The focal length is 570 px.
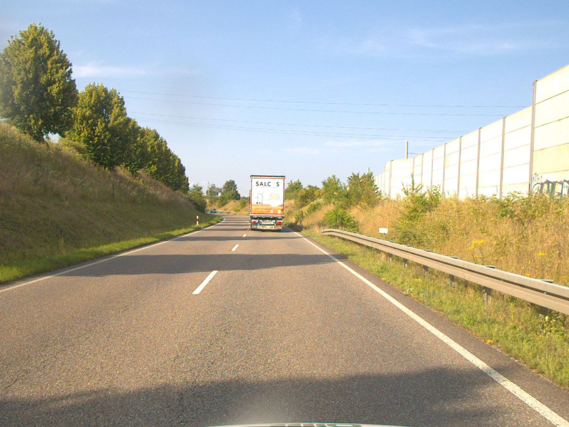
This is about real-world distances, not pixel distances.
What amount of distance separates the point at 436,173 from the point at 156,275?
146ft

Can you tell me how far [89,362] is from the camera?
226 inches

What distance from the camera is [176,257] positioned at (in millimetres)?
18507

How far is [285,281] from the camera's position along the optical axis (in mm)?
12547

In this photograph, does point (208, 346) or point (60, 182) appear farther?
point (60, 182)

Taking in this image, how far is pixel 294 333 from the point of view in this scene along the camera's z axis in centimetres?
720

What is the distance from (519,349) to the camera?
20.8 ft

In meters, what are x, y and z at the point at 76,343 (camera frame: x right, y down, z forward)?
(-2.39, 1.42, 6.59)

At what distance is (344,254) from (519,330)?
13.1 metres

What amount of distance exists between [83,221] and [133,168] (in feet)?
130

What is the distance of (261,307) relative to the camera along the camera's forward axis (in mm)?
9166

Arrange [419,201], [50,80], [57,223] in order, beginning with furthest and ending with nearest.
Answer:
[50,80], [419,201], [57,223]

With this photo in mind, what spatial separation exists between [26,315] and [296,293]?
464cm

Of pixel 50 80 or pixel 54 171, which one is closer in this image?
pixel 54 171

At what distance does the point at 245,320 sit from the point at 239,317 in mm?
265

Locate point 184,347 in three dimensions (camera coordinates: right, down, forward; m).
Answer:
(-1.10, 1.41, 6.35)

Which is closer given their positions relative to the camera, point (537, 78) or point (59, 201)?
point (537, 78)

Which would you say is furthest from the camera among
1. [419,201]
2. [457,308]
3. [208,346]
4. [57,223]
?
[419,201]

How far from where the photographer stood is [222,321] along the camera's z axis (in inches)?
316

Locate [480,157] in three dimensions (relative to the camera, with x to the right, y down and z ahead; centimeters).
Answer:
(1378, -376, 4041)

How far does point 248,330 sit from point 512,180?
98.9 feet

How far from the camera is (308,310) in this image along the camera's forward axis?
900cm

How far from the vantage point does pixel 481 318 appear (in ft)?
26.7
